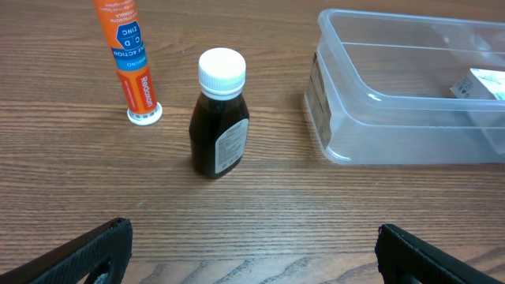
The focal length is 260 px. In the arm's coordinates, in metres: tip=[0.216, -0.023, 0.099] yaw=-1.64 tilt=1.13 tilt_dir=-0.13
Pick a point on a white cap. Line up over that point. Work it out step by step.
White cap: pixel (222, 73)
Going straight down, the gripper lands: below the image
Gap right in the image ~ -0.019 m
Gap up in the image ~ 0.094 m
Image right, in the arm's axes = (cos(yaw), sin(yaw)) = (cos(-1.64), sin(-1.64)) = (-0.069, -0.998)
Image up, in the arm's axes = (-sin(yaw), cos(yaw)) = (0.998, -0.069)
Move = gap right * image right + gap up * image up = -0.019 * (-0.069, -0.998) + 0.094 * (0.998, -0.069) = (0.095, 0.012) m
New position = tip + move = (0.216, -0.023) + (0.095, 0.012) = (0.311, -0.011) m
Length of the move = sqrt(0.095**2 + 0.012**2) = 0.096 m
Already lined up (within 0.02 m)? 0.096 >= 0.02, so no
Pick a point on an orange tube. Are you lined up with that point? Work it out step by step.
Orange tube: pixel (130, 55)
Going straight down, the gripper lands: below the image
Gap right in the image ~ -0.093 m
Gap up in the image ~ 0.145 m
Image right, in the arm's axes = (cos(yaw), sin(yaw)) = (cos(-1.64), sin(-1.64)) = (-0.069, -0.998)
Image up, in the arm's axes = (-sin(yaw), cos(yaw)) = (0.998, -0.069)
Move = gap right * image right + gap up * image up = -0.093 * (-0.069, -0.998) + 0.145 * (0.998, -0.069) = (0.151, 0.083) m
New position = tip + move = (0.216, -0.023) + (0.151, 0.083) = (0.367, 0.060) m
Length of the move = sqrt(0.151**2 + 0.083**2) = 0.172 m
Lined up (within 0.02 m)? 0.172 >= 0.02, so no
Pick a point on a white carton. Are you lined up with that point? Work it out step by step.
White carton: pixel (482, 83)
Going straight down, the gripper lands: below the image
Gap right in the image ~ 0.275 m
Gap up in the image ~ 0.207 m
Image right, in the arm's axes = (cos(yaw), sin(yaw)) = (cos(-1.64), sin(-1.64)) = (-0.069, -0.998)
Image up, in the arm's axes = (-sin(yaw), cos(yaw)) = (0.998, -0.069)
Move = gap right * image right + gap up * image up = 0.275 * (-0.069, -0.998) + 0.207 * (0.998, -0.069) = (0.188, -0.289) m
New position = tip + move = (0.216, -0.023) + (0.188, -0.289) = (0.404, -0.312) m
Length of the move = sqrt(0.188**2 + (-0.289)**2) = 0.345 m
Lined up (within 0.02 m)? 0.345 >= 0.02, so no
